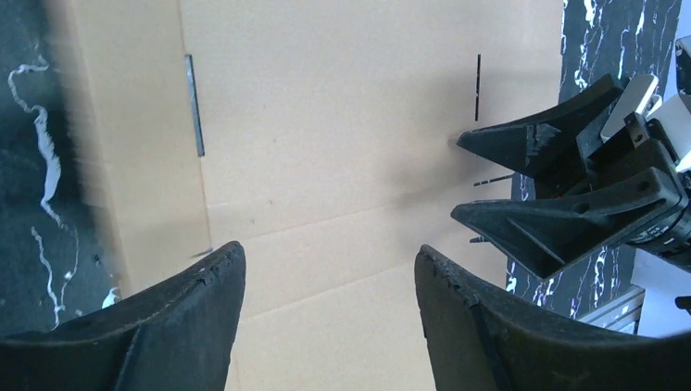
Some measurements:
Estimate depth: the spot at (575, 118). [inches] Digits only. 12.5
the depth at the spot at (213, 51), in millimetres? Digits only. 238
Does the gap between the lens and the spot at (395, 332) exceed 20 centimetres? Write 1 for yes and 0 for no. 1
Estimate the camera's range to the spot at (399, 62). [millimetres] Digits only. 318
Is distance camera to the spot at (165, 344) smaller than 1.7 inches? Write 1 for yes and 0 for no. 0
